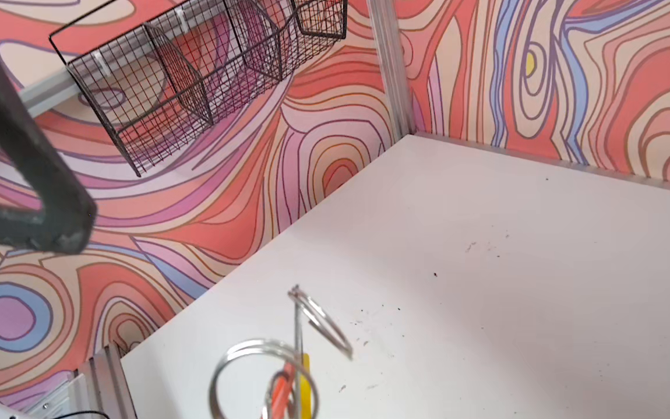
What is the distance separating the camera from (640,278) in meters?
0.474

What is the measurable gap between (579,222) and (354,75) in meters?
0.470

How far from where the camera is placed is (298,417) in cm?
8.1

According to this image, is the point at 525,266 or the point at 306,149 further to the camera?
the point at 306,149

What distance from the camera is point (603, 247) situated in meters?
0.519

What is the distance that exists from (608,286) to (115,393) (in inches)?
26.34

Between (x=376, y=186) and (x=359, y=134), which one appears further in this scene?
(x=359, y=134)

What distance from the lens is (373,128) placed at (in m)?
0.889

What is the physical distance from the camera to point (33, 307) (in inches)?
21.68

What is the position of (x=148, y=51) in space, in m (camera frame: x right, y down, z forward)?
(-0.270, -0.210, 0.553)

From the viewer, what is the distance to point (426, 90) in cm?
85.1

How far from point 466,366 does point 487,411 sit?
5.1 centimetres

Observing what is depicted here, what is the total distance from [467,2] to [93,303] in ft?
2.543

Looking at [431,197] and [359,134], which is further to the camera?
[359,134]

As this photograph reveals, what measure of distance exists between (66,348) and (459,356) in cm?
61.0

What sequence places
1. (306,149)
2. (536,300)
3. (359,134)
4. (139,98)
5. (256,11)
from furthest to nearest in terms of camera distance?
1. (359,134)
2. (306,149)
3. (256,11)
4. (139,98)
5. (536,300)

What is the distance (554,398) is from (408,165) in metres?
0.490

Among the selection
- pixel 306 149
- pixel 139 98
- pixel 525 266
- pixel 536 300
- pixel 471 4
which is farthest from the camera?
pixel 306 149

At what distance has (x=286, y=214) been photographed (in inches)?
31.69

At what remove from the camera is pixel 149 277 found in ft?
2.149

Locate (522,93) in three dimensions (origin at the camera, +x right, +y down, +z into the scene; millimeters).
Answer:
(300, -173, 700)

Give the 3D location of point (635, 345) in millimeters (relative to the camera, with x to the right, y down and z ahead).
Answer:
(294, 129, 416)

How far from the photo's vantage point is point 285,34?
68.6 cm
